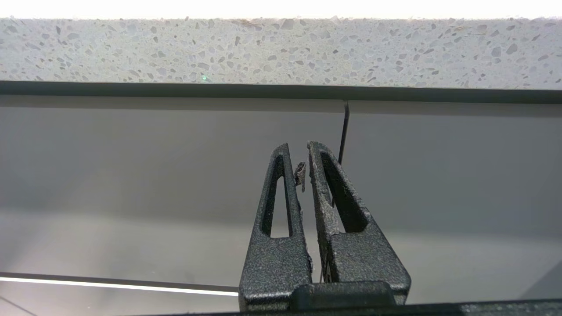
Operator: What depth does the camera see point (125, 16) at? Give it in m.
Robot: 0.138m or so.
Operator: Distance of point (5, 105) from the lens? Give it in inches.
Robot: The depth is 7.9in.
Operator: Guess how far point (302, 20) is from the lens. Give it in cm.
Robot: I'd estimate 13.7cm.
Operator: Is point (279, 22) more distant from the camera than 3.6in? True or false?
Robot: true
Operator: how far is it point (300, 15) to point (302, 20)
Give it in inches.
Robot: Approximately 0.1in.
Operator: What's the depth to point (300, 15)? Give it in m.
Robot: Its depth is about 0.136m.
